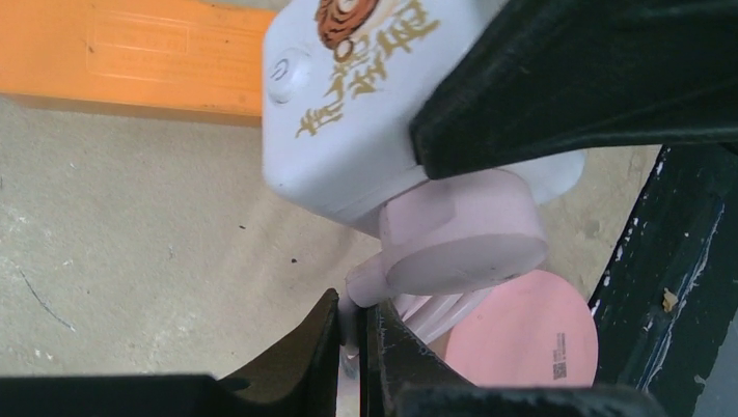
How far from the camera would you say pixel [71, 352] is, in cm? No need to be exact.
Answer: 21 centimeters
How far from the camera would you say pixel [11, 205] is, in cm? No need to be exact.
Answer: 21 centimeters
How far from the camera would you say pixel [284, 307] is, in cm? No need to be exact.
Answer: 24 centimeters
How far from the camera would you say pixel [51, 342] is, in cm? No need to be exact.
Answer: 21 centimeters
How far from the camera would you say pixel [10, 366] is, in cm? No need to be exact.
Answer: 20 centimeters
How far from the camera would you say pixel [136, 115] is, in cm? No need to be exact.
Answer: 21 centimeters
